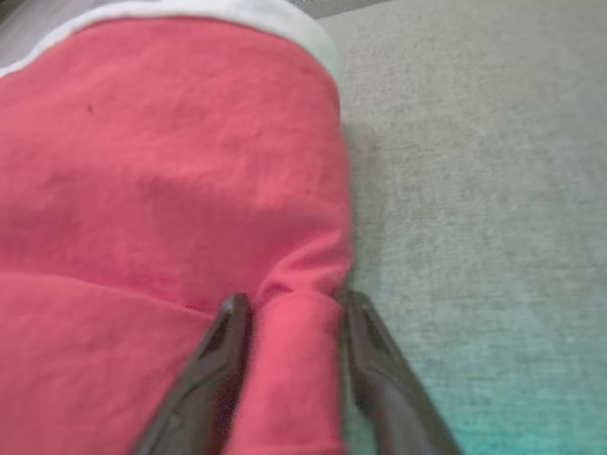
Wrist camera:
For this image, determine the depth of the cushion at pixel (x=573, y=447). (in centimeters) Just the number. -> 7.2
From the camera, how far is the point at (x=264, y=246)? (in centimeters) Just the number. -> 10.3
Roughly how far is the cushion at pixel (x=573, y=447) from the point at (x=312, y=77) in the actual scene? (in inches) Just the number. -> 4.6
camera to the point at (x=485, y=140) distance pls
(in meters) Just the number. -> 0.131
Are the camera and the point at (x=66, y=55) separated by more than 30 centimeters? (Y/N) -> N
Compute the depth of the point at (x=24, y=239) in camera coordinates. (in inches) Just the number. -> 4.0
